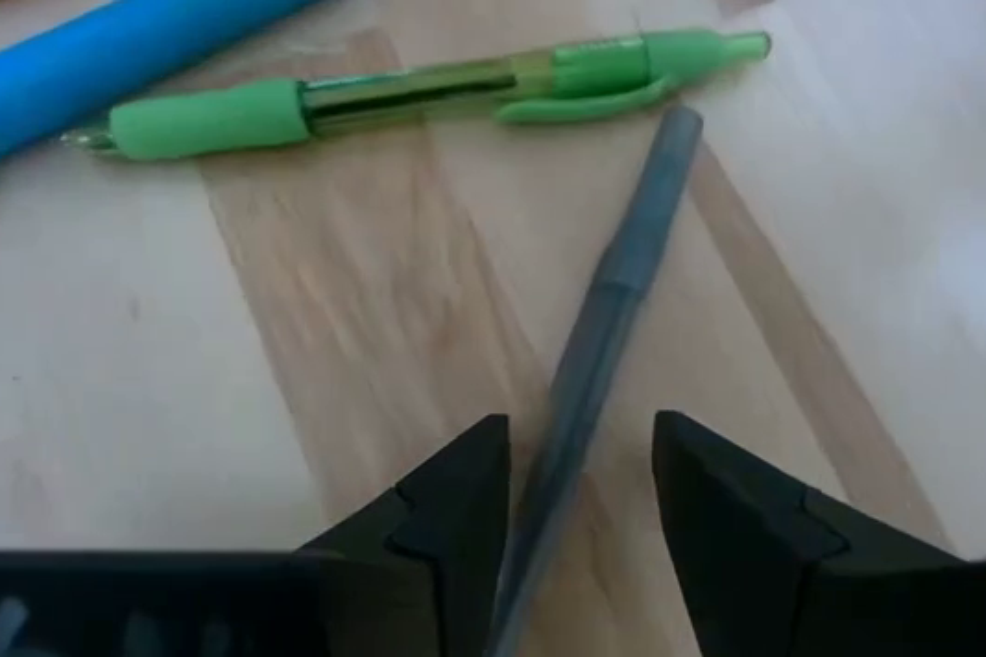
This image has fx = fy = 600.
### If the photo is cropped starting at the upper edge, would the green pen at pixel x=414, y=102 be removed before the grey pen at pixel x=610, y=316?
yes

### If a robot used the green pen at pixel x=414, y=102's position as its estimate of where the grey pen at pixel x=610, y=316 is, which way would that estimate be off in the image, left or right?
left

### If pixels are streamed from the bottom row upward, does the grey pen at pixel x=610, y=316 arrive before the green pen at pixel x=414, y=102?
yes

